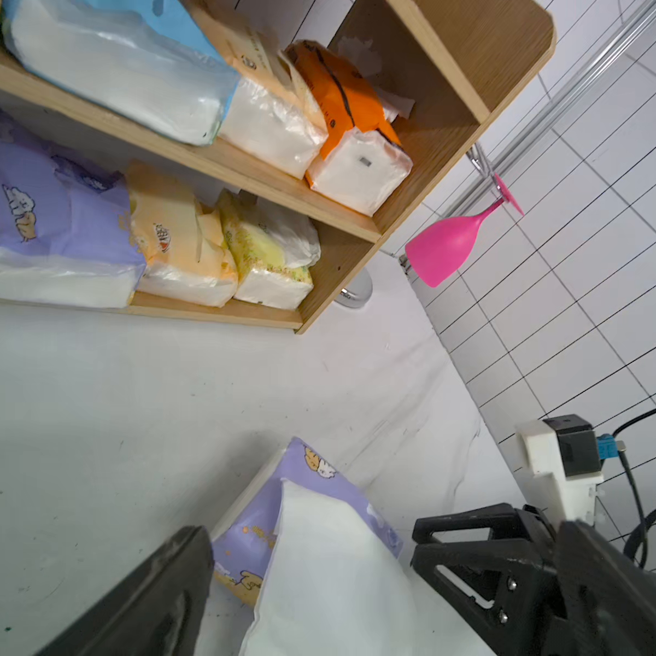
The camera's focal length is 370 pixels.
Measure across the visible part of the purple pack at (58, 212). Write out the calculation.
Physical size ≈ 11.9 cm
Edges: (41, 302), (70, 151)
Size in the image = √((70 - 41)² + (302 - 151)²) = 154 px
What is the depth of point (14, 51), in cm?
17.5
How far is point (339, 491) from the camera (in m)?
0.284
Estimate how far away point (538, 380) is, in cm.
77.6
